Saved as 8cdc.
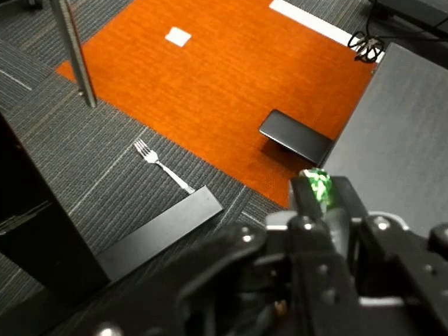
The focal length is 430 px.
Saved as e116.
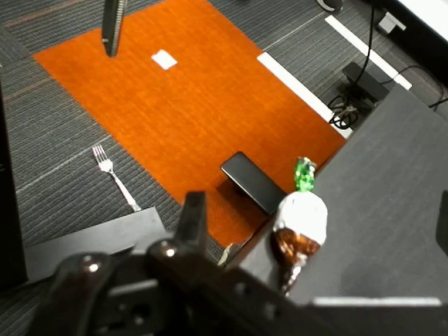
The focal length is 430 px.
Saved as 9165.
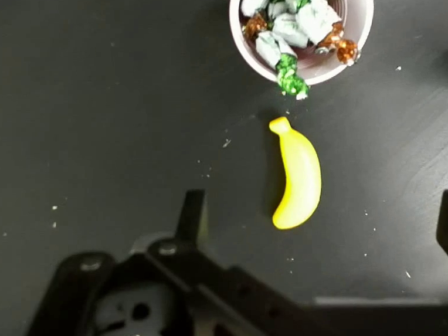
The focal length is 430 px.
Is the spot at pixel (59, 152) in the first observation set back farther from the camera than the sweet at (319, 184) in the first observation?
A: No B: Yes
B
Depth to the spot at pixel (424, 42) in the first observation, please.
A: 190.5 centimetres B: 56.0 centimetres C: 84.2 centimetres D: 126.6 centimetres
D
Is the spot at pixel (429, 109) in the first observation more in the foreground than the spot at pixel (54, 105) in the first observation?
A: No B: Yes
B
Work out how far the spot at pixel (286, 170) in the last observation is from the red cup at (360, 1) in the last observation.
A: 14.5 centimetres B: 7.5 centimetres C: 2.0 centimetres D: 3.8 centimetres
A
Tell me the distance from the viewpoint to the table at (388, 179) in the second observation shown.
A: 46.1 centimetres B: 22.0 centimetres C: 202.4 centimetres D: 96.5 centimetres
B
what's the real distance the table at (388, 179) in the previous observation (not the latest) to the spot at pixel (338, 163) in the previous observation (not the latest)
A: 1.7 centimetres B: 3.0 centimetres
B
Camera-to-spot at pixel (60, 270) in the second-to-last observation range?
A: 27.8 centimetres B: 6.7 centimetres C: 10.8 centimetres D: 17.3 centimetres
C
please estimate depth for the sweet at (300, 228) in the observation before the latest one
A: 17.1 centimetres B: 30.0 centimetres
A
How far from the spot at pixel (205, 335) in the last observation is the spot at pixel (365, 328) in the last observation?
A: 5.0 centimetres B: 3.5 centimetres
B
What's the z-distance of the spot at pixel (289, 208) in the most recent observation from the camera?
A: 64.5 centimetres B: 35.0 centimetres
B
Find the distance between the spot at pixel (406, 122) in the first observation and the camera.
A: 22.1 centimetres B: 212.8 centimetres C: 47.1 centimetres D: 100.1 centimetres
A
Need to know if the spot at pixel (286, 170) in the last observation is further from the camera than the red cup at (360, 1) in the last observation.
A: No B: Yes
B
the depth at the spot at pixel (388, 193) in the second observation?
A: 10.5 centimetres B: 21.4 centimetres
B
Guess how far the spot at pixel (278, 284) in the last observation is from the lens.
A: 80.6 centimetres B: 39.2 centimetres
B
